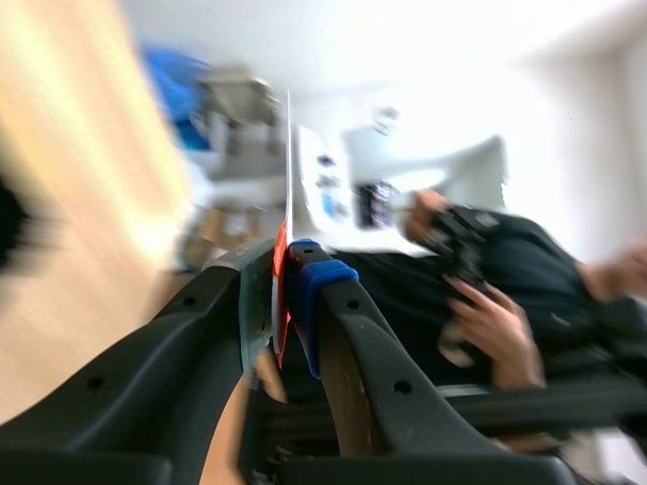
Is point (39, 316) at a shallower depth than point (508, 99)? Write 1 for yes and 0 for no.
1
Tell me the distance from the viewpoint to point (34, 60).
30.9 cm
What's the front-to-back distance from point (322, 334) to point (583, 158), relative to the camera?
208.4 cm
